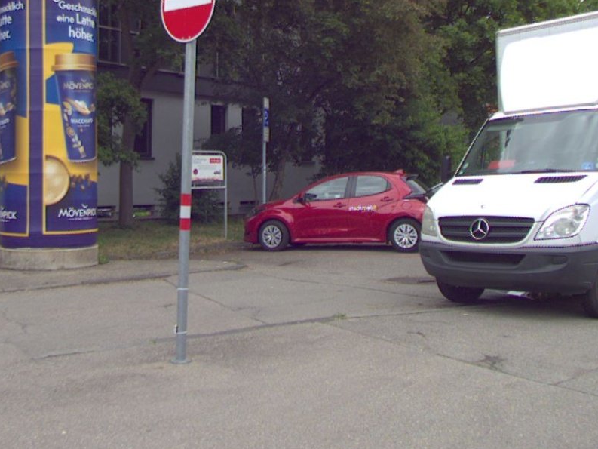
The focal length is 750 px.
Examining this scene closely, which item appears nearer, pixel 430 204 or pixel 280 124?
pixel 430 204

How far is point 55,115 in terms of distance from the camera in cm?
999

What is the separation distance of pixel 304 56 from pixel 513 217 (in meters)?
10.4

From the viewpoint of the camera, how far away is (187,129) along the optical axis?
905 inches

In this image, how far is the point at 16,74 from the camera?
32.6 ft

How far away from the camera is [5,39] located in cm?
997

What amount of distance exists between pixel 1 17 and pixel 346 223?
718cm

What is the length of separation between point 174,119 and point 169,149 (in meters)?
0.92

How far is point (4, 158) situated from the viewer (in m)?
10.1

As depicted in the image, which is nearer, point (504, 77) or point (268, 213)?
point (504, 77)

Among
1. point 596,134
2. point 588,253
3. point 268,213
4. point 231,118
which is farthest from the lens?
point 231,118

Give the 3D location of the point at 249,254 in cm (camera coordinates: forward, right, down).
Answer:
(1336, -90, 52)

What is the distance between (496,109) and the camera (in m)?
9.48

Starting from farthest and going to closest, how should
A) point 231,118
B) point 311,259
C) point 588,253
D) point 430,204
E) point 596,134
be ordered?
point 231,118 > point 311,259 > point 596,134 > point 430,204 > point 588,253

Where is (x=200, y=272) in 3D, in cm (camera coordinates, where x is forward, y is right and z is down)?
(1018, -134, 62)

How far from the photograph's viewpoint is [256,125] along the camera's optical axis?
72.7ft

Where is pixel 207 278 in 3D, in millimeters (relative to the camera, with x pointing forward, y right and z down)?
(9924, -1229, 677)

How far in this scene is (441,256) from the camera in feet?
27.3

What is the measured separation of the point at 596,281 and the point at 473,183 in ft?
5.16

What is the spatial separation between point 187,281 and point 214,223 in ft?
31.2

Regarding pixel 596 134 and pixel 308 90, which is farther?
pixel 308 90

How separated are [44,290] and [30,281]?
649mm

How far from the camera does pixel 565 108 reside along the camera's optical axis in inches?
348
